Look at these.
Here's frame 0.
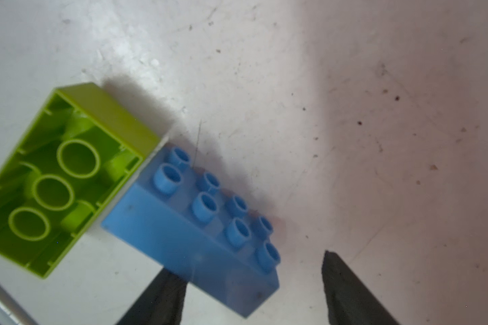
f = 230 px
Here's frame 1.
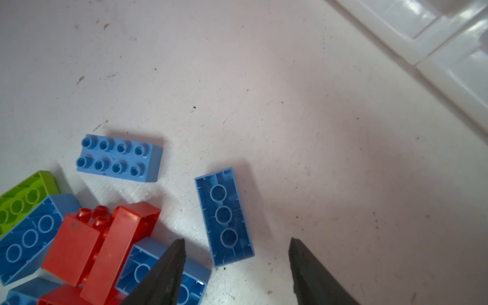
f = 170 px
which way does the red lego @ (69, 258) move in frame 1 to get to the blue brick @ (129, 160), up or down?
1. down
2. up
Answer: 2
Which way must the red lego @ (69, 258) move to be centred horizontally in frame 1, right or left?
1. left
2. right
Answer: 2
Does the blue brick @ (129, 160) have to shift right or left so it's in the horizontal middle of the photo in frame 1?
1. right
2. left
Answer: 1
